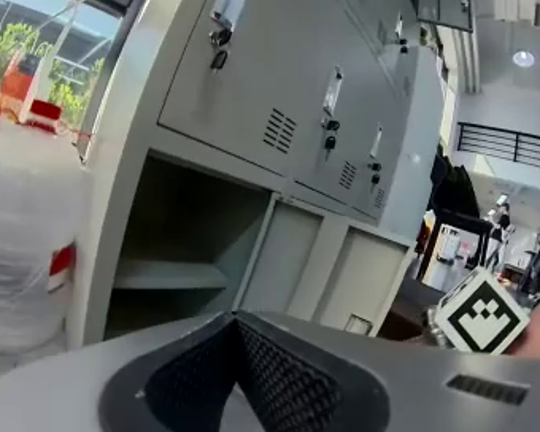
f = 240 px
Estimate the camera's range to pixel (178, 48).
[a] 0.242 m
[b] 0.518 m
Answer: a
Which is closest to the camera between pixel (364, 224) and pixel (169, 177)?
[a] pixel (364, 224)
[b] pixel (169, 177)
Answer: a
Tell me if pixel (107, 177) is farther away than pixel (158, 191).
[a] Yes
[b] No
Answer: b
